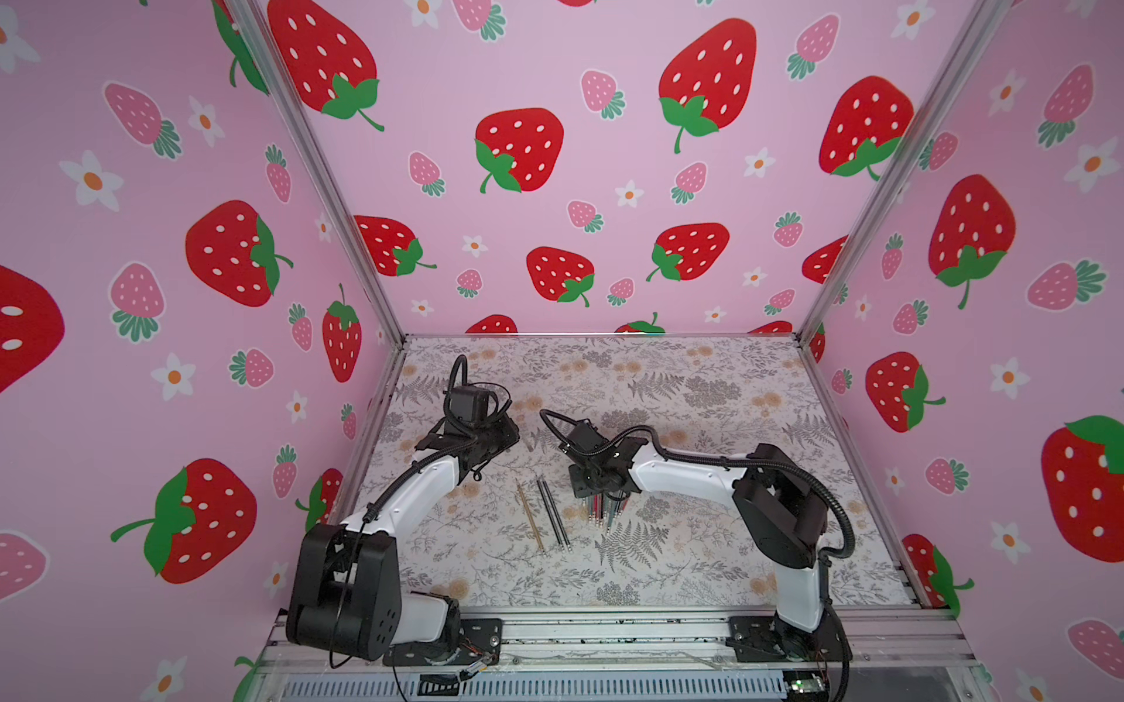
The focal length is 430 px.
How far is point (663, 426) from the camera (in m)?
1.049
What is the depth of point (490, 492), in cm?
93.8
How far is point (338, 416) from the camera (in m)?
0.993
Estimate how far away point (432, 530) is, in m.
0.889
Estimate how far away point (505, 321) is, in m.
1.240
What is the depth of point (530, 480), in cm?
95.8
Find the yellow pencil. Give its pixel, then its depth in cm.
(538, 537), 87.4 cm
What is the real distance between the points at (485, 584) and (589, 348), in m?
0.657
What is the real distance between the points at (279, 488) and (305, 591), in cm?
44.9
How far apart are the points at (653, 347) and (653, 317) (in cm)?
8.8
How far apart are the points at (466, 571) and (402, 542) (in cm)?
39.9
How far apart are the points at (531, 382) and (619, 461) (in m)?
0.524
